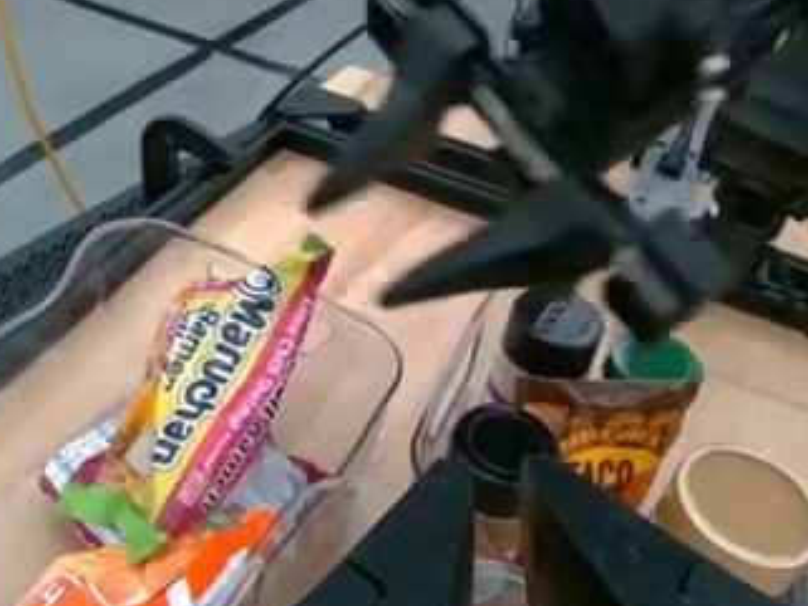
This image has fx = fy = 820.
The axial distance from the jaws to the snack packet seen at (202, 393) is 7.5 inches.
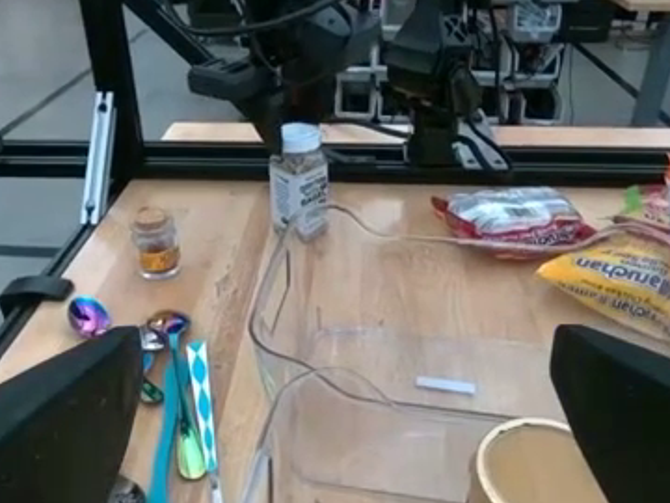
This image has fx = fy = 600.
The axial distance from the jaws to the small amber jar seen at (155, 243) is 16.0 inches.
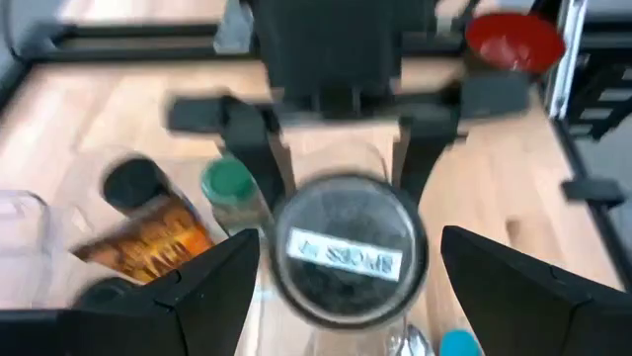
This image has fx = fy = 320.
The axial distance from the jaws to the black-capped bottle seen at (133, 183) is 4.8 inches.
